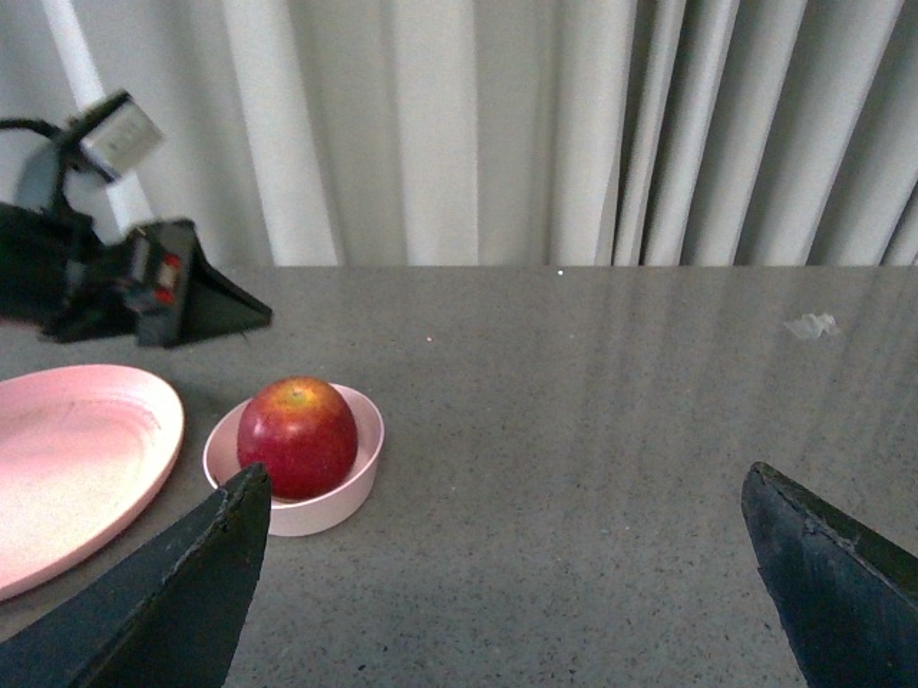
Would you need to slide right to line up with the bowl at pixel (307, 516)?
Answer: No.
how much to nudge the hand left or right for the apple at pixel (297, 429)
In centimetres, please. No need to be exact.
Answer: Maybe 11 cm left.
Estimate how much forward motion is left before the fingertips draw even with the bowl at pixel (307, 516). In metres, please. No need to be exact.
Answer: 0.18 m from the fingertips.
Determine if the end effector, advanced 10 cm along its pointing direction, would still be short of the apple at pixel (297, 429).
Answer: Yes.
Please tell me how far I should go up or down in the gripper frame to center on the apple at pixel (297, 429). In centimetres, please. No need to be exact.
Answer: Go 15 cm down.
